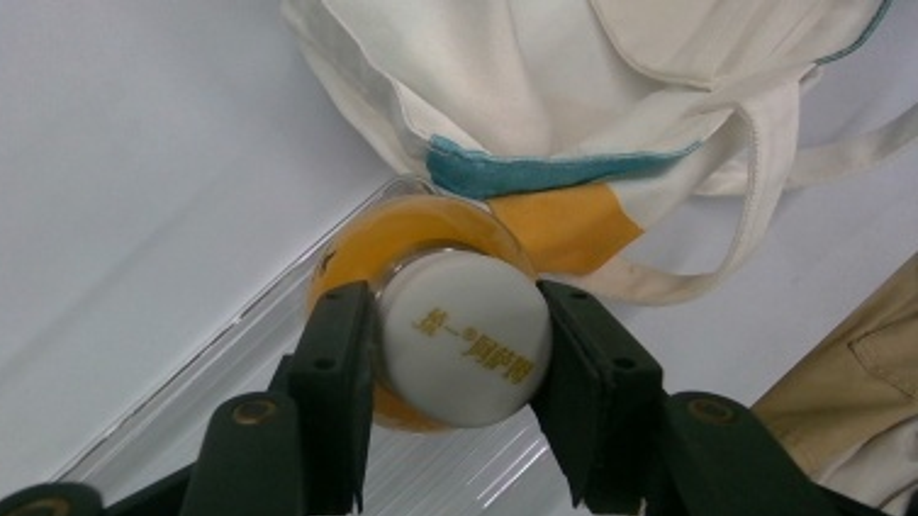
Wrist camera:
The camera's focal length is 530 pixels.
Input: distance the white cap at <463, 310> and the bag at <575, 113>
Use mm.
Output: About 207 mm, straight-line.
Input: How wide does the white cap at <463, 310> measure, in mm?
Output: Just about 29 mm.
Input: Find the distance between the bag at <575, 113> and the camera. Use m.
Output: About 0.260 m.
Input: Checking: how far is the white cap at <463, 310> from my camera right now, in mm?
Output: 91 mm or so.
